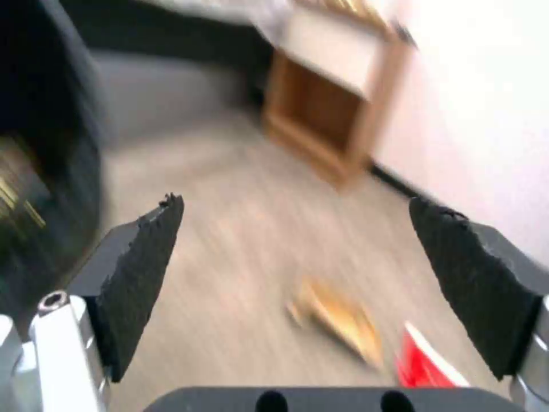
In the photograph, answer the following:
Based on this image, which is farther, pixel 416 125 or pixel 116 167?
pixel 416 125

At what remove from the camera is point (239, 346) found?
18.56 inches

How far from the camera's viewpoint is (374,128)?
1.12 meters

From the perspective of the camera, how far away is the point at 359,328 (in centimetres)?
52.5

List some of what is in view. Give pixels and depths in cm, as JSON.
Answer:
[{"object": "bag", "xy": [343, 320], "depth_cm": 52.5}]

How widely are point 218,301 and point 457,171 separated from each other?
103.1 cm

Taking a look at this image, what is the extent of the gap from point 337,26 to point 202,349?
857mm

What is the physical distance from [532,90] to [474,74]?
16.6 centimetres

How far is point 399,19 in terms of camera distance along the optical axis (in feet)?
3.63

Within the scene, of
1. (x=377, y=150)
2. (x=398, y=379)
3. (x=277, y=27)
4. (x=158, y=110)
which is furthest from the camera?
(x=377, y=150)

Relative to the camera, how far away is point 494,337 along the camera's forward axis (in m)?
0.08

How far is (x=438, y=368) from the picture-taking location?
1.529 feet

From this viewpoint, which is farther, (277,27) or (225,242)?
(277,27)

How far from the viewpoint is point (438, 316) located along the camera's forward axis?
70.3 cm

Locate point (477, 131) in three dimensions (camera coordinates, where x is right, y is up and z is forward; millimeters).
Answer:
(753, 212, 1026)

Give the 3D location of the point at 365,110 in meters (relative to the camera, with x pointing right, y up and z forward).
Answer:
(0.309, 0.249, 0.951)

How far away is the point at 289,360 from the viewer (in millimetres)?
482

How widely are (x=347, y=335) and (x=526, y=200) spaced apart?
0.91 metres
